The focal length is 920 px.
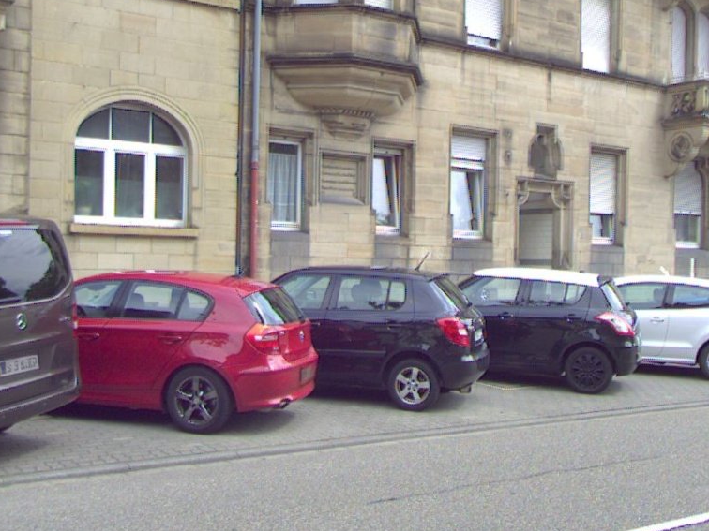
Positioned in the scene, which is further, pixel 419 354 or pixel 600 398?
pixel 600 398

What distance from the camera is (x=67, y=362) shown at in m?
7.63

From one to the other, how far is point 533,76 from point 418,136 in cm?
349

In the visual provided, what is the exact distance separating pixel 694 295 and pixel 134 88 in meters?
9.09

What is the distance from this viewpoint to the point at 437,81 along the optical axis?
60.1 feet

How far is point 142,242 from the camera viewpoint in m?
14.5

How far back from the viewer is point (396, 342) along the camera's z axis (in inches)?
413

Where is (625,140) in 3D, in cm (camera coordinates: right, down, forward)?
(622, -278, 2186)

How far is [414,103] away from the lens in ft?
58.9

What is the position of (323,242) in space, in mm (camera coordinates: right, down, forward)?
(-594, -409, 16674)

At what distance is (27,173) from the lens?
527 inches

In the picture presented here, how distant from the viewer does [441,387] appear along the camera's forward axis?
36.5 feet

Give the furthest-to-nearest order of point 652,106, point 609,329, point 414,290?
point 652,106
point 609,329
point 414,290

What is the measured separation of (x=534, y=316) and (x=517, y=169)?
8.00 metres

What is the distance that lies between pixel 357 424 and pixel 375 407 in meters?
0.92

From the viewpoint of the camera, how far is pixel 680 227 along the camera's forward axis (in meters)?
24.5

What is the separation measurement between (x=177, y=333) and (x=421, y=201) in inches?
402

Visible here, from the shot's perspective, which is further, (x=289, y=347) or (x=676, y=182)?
(x=676, y=182)

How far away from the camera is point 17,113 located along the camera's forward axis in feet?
42.2

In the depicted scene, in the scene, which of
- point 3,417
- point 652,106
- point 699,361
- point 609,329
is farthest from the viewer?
point 652,106

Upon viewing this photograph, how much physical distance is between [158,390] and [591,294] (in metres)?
6.17

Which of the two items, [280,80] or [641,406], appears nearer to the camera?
[641,406]

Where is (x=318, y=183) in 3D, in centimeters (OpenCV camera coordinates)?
(-67, -145, 1684)
